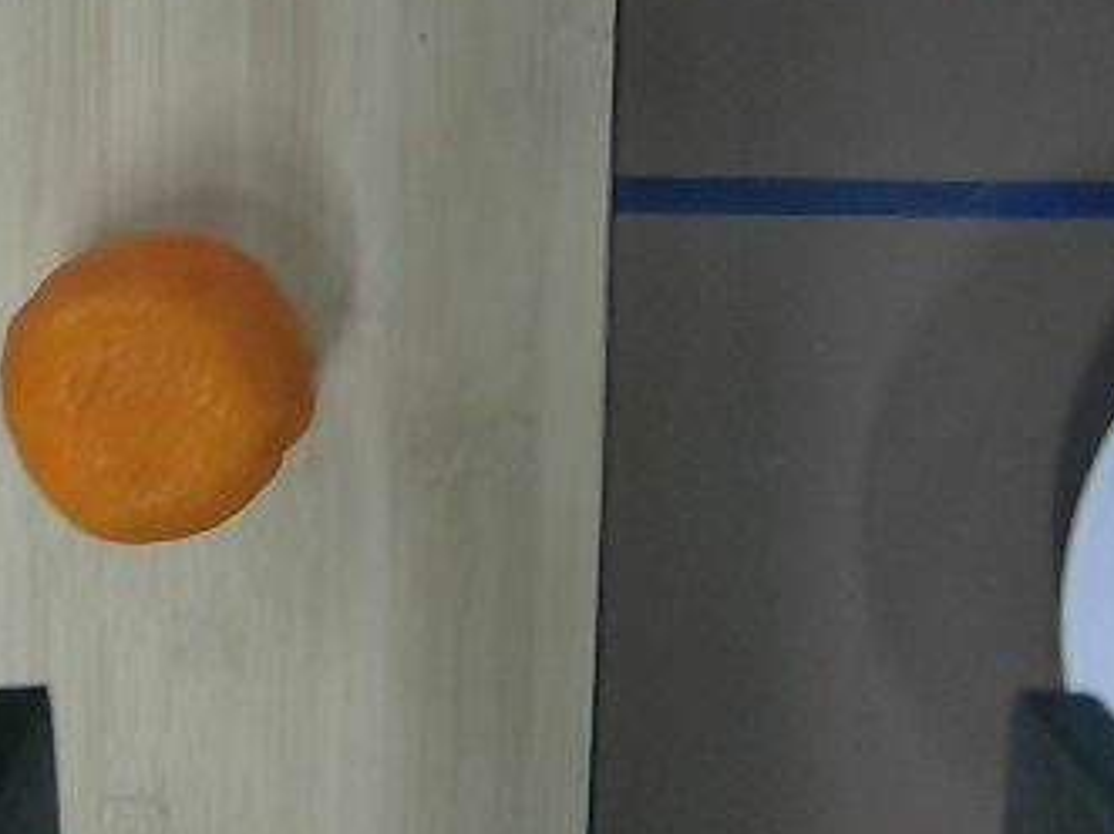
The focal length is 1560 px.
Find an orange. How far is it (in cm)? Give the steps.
Position in the image: (156, 385)
Edges: (39, 487), (273, 279)
Apparent span = sqrt((273 - 39)^2 + (487 - 279)^2) = 313 px
Physical span ≈ 7.2 cm
Depth = focal length * physical span / apparent span = 1560 * 7.2 / 313 = 35.9 cm
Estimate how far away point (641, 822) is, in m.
0.44
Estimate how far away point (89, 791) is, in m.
0.42
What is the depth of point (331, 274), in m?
0.40
